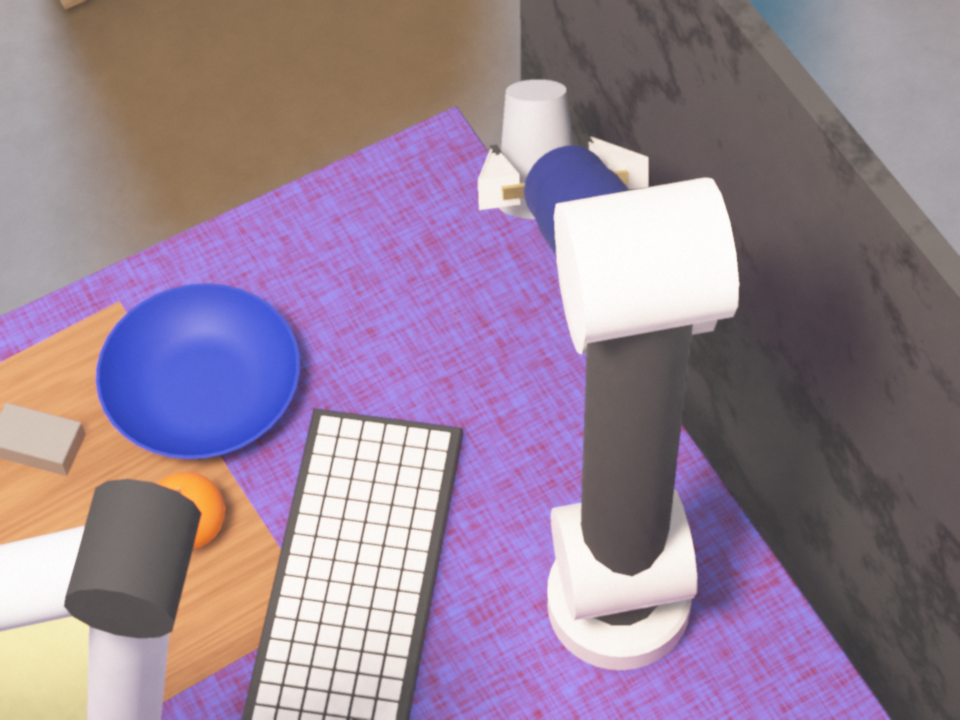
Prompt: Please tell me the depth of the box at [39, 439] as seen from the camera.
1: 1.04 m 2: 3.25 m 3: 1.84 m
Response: 3: 1.84 m

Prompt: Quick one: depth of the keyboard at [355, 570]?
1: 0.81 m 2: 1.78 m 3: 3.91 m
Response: 2: 1.78 m

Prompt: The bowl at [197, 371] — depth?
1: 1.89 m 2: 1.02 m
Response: 1: 1.89 m

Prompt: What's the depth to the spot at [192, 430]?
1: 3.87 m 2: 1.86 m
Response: 2: 1.86 m

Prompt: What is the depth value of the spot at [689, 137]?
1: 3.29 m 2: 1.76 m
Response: 2: 1.76 m

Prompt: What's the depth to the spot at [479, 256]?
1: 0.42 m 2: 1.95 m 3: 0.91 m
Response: 2: 1.95 m

